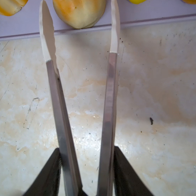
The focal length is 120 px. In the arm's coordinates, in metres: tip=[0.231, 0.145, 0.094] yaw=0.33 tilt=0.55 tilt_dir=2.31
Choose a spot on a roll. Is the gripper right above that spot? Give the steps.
Roll: at (78, 6)
Going straight down, the gripper lands at: (84, 155)
Error right in the image ≈ -0.014 m
Error up in the image ≈ 0.140 m
Image right, in the arm's axes = (cos(yaw), sin(yaw)) = (cos(0.33), sin(0.33)) = (0.946, 0.324)
Image up, in the arm's axes = (-sin(yaw), cos(yaw)) = (-0.324, 0.946)
Move = error right · image right + error up · image up = -0.014 · (0.946, 0.324) + 0.140 · (-0.324, 0.946) = (-0.059, 0.128) m
Goal = tip + move = (0.231, 0.145) + (-0.059, 0.128) = (0.172, 0.273) m
Length of the move = √((-0.059)² + 0.128²) = 0.141 m
Lined up (within 0.02 m)? 0.141 ≥ 0.02, so no
